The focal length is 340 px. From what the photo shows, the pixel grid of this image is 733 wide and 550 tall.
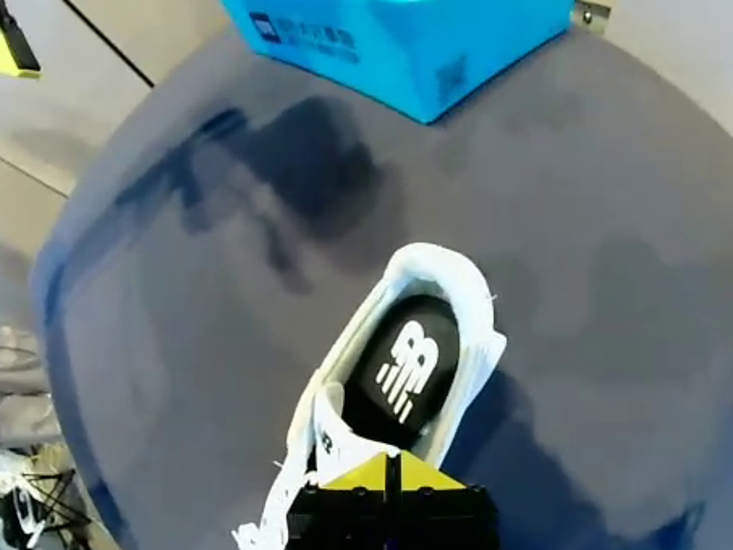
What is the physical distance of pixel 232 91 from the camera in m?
0.419

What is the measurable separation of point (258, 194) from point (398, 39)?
200 millimetres

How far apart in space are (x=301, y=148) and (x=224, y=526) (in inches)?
15.08

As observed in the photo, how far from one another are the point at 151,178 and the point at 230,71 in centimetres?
20.5

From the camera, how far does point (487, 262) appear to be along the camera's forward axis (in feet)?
0.828

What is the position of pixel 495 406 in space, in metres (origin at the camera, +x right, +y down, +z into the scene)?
(0.092, 0.093, 0.218)

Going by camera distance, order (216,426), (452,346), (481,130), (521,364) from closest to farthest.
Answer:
(452,346), (521,364), (216,426), (481,130)

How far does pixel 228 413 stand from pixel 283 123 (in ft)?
1.014

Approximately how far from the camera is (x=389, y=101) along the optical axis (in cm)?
31.7

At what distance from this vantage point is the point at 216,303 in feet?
1.001

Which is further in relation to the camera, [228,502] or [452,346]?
[228,502]

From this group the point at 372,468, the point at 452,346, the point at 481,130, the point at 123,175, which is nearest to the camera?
the point at 372,468

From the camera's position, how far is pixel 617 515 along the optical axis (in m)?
0.160

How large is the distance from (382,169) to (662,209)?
0.887ft

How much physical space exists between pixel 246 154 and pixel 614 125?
0.400 m

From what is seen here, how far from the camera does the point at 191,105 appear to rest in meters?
0.441

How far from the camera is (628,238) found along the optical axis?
228mm

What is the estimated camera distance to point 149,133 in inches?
18.05

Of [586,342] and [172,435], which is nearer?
[586,342]

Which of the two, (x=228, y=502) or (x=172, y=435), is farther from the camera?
(x=172, y=435)

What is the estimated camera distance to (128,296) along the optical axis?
1.144 feet

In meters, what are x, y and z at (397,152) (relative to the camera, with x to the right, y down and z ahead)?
(0.027, -0.116, 0.306)

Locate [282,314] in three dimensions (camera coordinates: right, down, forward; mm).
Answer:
(-72, 32, 282)
